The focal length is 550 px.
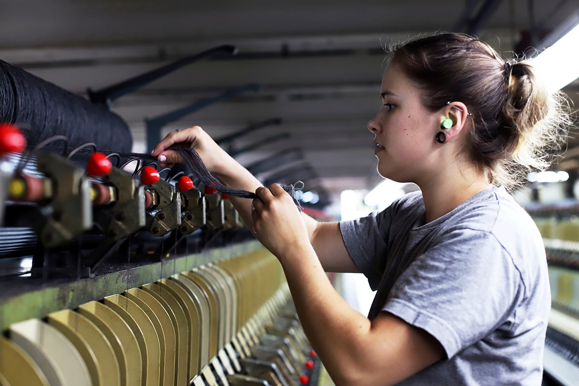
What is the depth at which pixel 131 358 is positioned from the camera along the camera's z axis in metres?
1.16

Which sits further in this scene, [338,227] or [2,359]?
[338,227]

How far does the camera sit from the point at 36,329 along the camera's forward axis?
917mm

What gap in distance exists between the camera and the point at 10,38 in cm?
340

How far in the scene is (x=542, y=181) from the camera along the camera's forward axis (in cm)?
708

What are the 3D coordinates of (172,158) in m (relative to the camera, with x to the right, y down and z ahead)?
(-0.32, -0.09, 1.49)

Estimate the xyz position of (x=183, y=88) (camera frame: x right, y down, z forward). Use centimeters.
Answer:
(-86, -86, 451)

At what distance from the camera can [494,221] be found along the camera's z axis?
44.1 inches

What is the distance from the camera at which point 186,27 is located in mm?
3389

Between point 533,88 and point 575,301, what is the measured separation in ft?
17.8

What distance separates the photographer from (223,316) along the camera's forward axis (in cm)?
204

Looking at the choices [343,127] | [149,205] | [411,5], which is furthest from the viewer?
[343,127]

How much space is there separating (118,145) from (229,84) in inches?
88.3

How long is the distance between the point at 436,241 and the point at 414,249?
0.15 meters

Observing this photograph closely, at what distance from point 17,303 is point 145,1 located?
2747 mm

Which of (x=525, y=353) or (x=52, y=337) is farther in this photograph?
(x=525, y=353)

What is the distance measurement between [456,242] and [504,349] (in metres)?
0.26

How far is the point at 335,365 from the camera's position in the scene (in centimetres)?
105

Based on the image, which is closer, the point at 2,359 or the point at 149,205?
the point at 2,359

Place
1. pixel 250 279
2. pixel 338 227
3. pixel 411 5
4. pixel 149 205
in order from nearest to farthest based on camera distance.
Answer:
pixel 149 205 < pixel 338 227 < pixel 250 279 < pixel 411 5

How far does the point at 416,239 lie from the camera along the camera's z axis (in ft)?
4.23

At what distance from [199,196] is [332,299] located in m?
0.62

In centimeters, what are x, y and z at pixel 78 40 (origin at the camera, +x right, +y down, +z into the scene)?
(-130, -94, 341)
